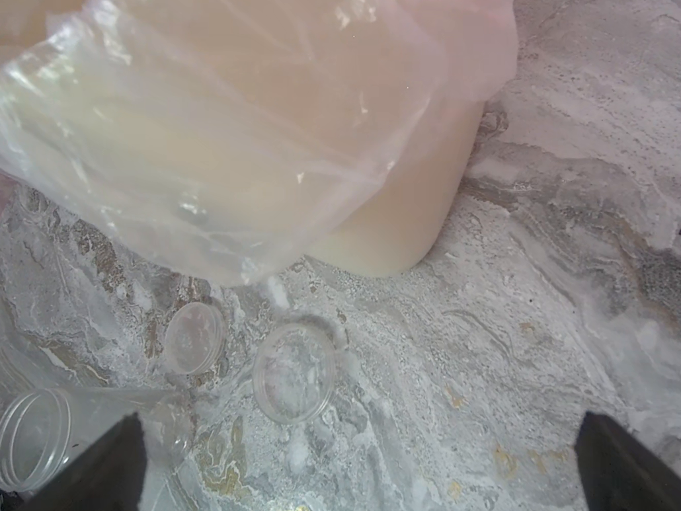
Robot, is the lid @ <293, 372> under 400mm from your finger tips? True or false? true
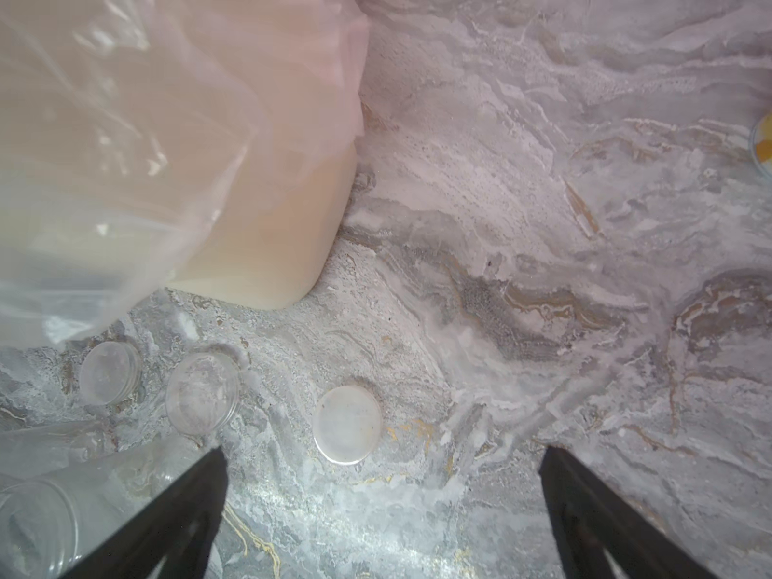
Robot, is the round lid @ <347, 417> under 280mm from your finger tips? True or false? true
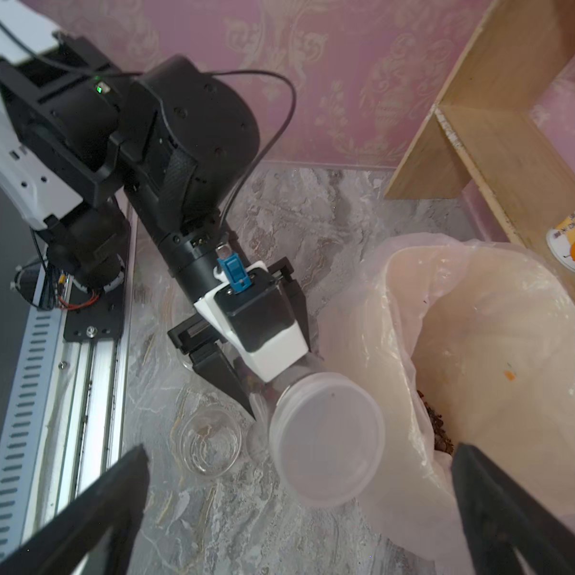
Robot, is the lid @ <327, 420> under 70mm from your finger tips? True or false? true
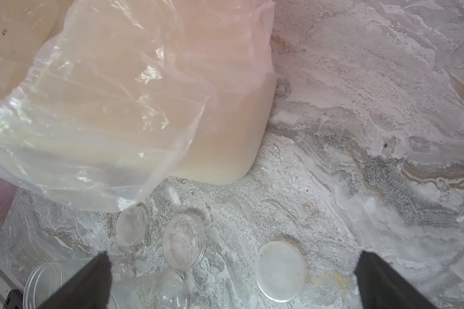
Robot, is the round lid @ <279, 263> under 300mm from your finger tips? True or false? true
